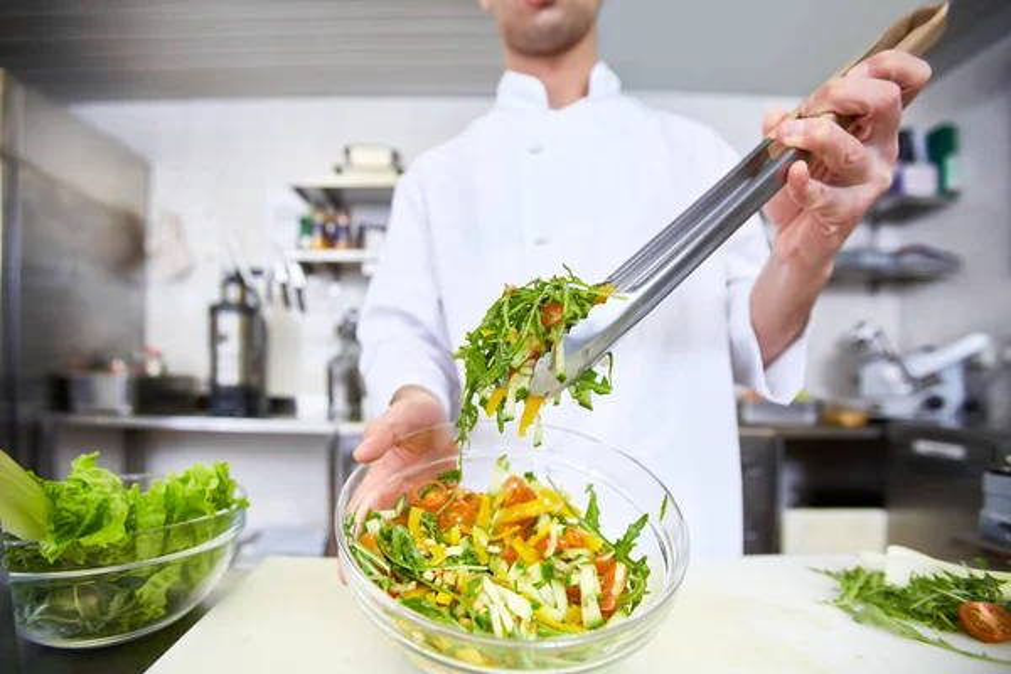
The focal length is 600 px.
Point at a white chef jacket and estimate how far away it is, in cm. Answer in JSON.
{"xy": [585, 228], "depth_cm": 76.7}
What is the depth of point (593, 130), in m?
0.804
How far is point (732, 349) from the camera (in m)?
0.777
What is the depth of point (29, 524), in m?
0.429
